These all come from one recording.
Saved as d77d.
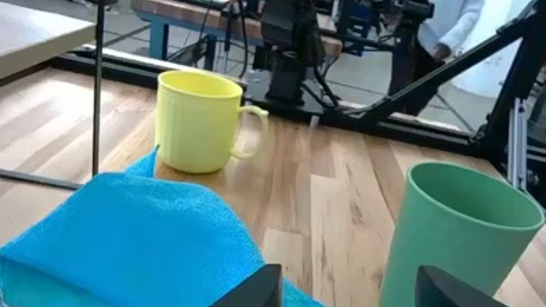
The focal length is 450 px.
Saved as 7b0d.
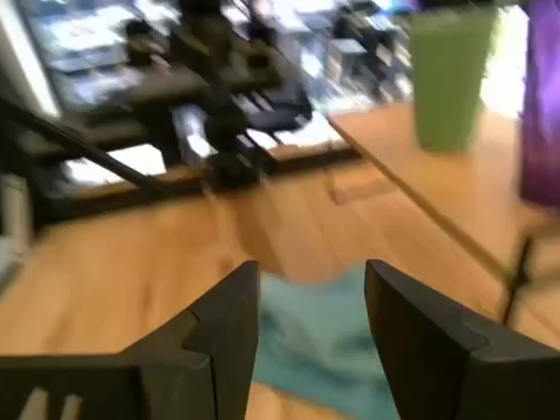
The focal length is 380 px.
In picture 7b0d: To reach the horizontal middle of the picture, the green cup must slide left.
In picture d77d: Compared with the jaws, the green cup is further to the right in the image.
